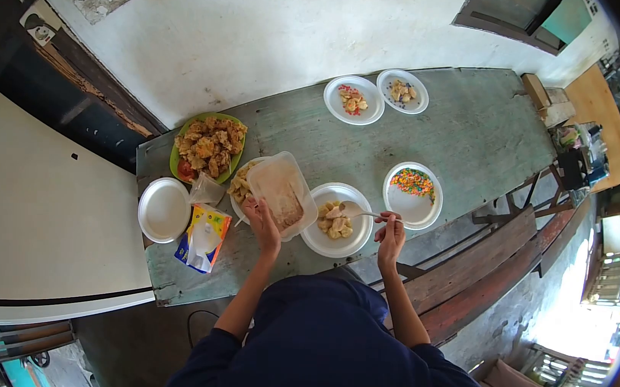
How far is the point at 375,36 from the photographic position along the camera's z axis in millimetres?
584

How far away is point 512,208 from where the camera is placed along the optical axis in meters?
1.36

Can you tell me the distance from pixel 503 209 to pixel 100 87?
2.54 meters

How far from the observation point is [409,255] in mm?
1432

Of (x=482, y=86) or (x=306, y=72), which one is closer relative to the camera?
(x=306, y=72)

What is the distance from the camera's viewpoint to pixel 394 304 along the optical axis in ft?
1.33

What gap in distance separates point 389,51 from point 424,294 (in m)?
0.95

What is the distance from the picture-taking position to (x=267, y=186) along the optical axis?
0.51 meters

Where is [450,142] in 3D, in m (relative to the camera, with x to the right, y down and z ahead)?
(0.524, -0.187, 0.745)

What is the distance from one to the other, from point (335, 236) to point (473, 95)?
905 mm

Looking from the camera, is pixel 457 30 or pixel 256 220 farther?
pixel 457 30

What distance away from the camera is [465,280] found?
2.799 feet

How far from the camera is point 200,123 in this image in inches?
26.91

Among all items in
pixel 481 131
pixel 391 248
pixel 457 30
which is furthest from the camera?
pixel 481 131

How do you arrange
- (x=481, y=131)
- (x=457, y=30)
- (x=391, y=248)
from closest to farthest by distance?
(x=391, y=248) → (x=457, y=30) → (x=481, y=131)

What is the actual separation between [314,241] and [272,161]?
0.839ft

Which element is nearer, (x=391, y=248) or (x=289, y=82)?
(x=391, y=248)

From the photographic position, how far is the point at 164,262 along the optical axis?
611mm

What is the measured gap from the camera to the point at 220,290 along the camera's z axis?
0.60 meters

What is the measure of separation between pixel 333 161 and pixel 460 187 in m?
0.48

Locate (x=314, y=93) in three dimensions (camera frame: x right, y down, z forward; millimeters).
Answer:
(19, -352, 776)

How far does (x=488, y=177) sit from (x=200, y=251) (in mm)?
1017

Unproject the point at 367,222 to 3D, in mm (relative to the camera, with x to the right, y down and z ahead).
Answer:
(167, 85, 660)
